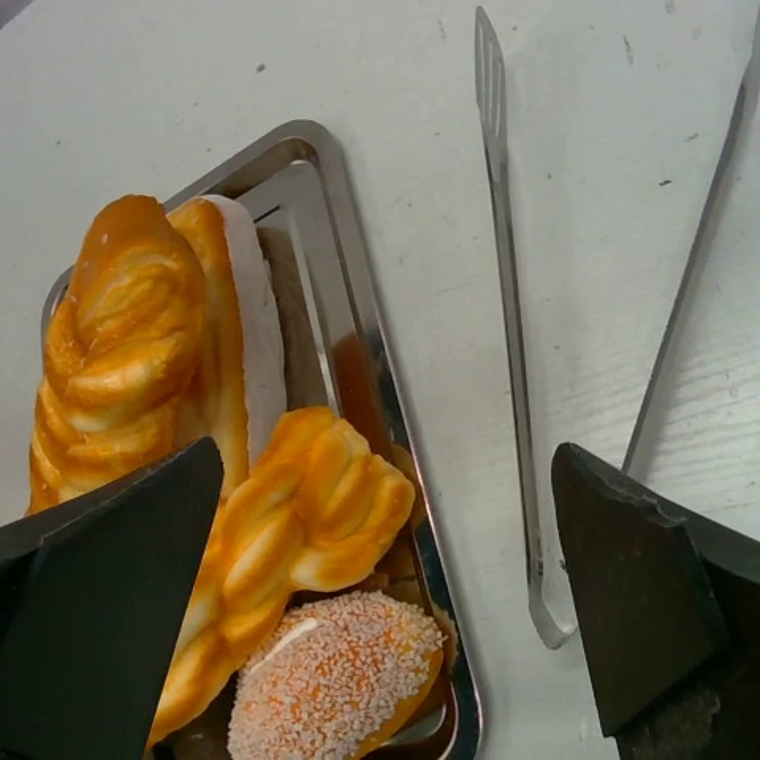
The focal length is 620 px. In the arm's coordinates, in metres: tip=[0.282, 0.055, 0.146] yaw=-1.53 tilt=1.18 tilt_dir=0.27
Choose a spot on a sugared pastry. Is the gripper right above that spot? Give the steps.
Sugared pastry: pixel (349, 665)
Going straight down, the gripper lands at: (546, 493)
Error right in the picture ≈ -0.069 m
Error up in the picture ≈ -0.067 m
Picture right, in the arm's axes = (cos(yaw), sin(yaw)) = (cos(-1.53), sin(-1.53)) = (0.041, -0.999)
Picture up, in the arm's axes = (-sin(yaw), cos(yaw)) = (0.999, 0.041)
Move = error right * picture right + error up * picture up = -0.069 * (0.041, -0.999) + (-0.067) * (0.999, 0.041) = (-0.070, 0.066) m
New position = tip + move = (0.282, 0.055) + (-0.070, 0.066) = (0.212, 0.121) m
Distance to move = sqrt((-0.070)^2 + 0.066^2) = 0.096 m
Lined up (within 0.02 m)? 0.096 >= 0.02, so no
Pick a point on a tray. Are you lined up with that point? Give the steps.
Tray: pixel (288, 178)
Going straight down, the gripper lands at: (546, 493)
Error right in the picture ≈ -0.142 m
Error up in the picture ≈ 0.185 m
Picture right, in the arm's axes = (cos(yaw), sin(yaw)) = (cos(-1.53), sin(-1.53)) = (0.041, -0.999)
Picture up, in the arm's axes = (-sin(yaw), cos(yaw)) = (0.999, 0.041)
Move = error right * picture right + error up * picture up = -0.142 * (0.041, -0.999) + 0.185 * (0.999, 0.041) = (0.179, 0.149) m
New position = tip + move = (0.282, 0.055) + (0.179, 0.149) = (0.461, 0.204) m
Distance to move = sqrt(0.179^2 + 0.149^2) = 0.233 m
Lined up (within 0.02 m)? 0.233 >= 0.02, so no
